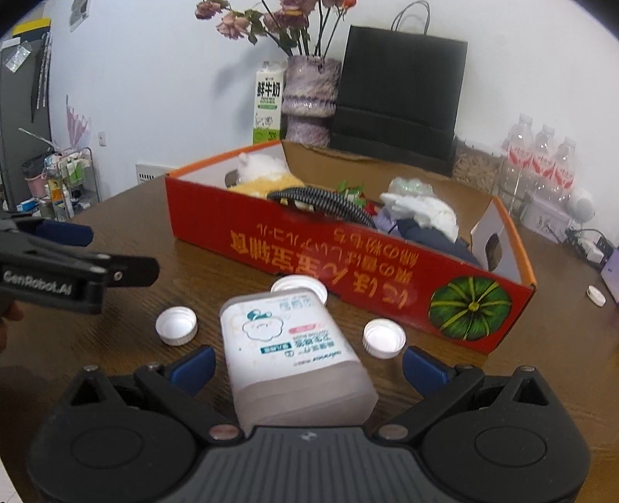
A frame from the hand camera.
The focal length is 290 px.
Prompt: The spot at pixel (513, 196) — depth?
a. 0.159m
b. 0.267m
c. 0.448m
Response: c. 0.448m

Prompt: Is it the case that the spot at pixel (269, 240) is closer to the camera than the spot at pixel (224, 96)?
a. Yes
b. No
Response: a. Yes

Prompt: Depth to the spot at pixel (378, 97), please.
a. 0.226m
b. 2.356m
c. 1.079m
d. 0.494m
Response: d. 0.494m

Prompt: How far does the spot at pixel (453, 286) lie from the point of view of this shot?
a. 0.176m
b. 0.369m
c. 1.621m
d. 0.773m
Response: a. 0.176m

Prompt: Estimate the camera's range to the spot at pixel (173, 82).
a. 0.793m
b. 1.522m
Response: a. 0.793m

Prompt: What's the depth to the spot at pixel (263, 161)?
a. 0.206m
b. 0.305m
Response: b. 0.305m

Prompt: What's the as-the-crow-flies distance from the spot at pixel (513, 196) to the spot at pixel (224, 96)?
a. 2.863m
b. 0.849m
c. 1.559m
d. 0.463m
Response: b. 0.849m

